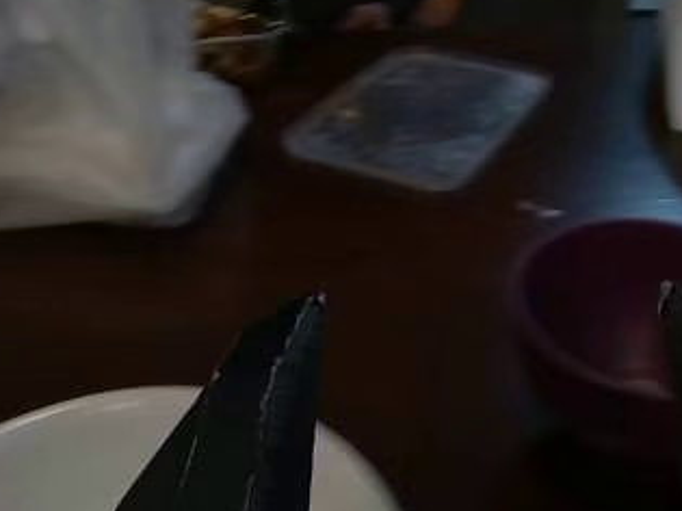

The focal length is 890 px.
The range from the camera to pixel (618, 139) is 50.0 cm.
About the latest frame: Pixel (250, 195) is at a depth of 47.4 cm.
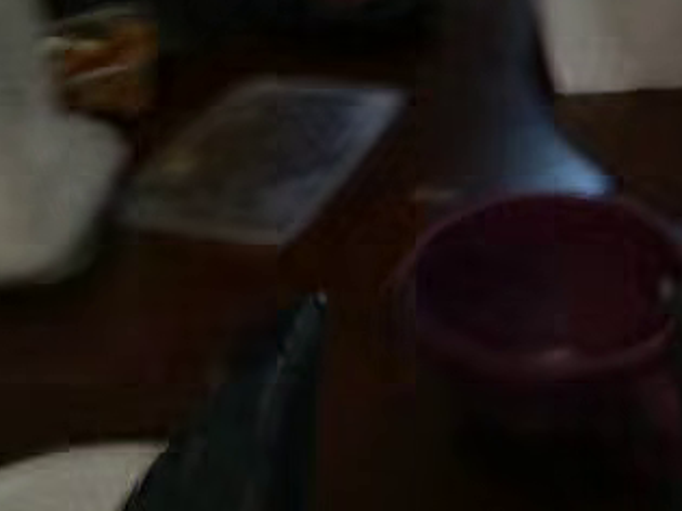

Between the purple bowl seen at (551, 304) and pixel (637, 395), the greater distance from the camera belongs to the purple bowl seen at (551, 304).
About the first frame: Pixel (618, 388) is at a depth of 24.8 cm.
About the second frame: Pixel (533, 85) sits 52.3 cm from the camera.
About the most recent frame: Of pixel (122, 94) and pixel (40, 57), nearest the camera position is pixel (40, 57).
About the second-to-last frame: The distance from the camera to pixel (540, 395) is 28.3 cm.
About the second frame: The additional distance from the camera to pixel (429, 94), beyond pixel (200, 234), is 8.4 cm.
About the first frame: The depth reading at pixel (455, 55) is 60.6 cm.
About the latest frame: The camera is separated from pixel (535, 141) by 47.4 cm.
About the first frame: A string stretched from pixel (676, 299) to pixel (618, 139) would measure 42.6 cm.
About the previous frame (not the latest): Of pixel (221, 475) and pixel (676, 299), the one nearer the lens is pixel (221, 475).
